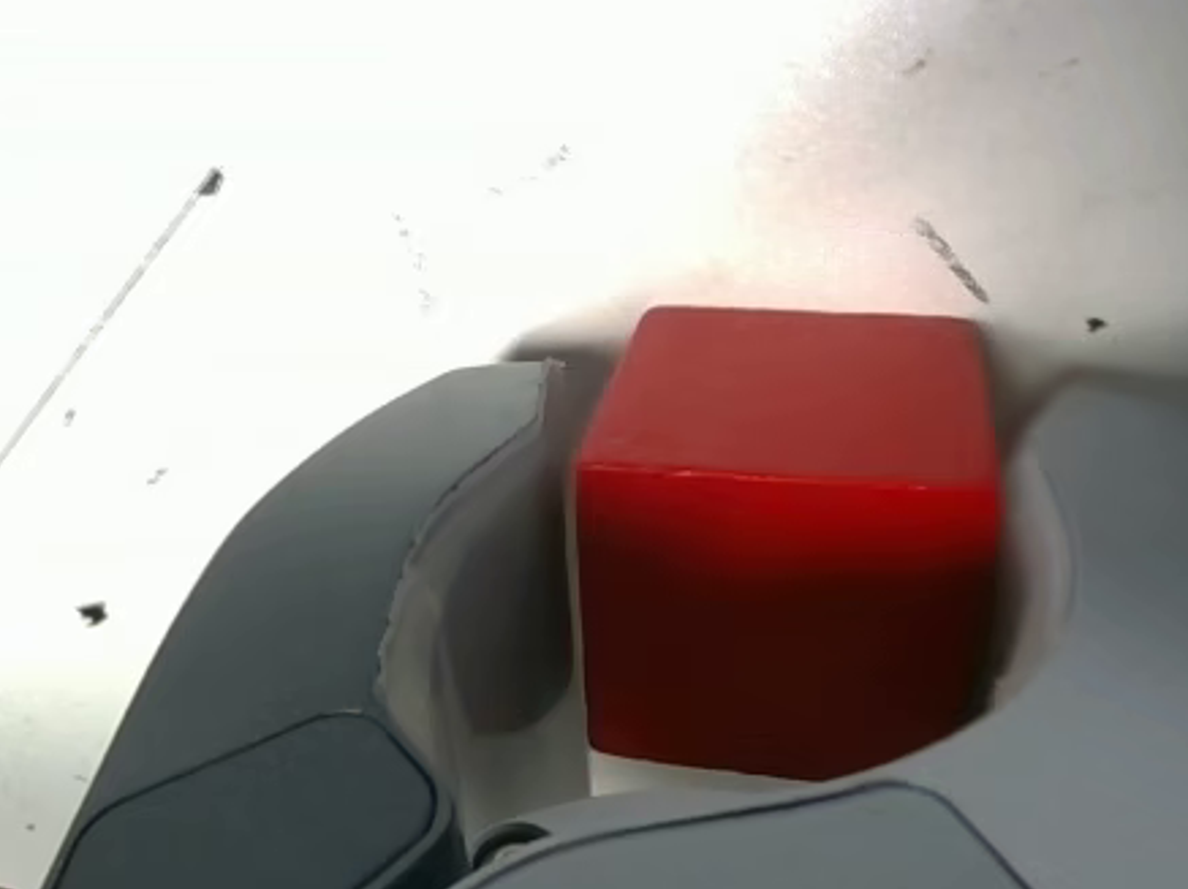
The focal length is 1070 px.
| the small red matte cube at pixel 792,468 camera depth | 4.0 inches. |
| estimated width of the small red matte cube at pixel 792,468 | 1.6 inches. |
